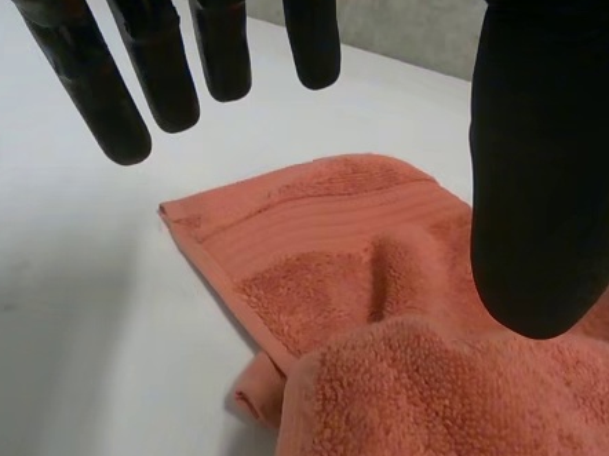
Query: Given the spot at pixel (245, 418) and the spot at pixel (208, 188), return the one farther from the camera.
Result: The spot at pixel (208, 188).
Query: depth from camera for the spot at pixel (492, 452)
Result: Approx. 5.7 in.
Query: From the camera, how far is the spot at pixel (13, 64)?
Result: Approx. 14.4 in.
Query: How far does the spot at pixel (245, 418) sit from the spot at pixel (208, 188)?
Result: Approx. 6.0 in.
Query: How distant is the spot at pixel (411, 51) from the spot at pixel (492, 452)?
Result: Approx. 28.1 in.
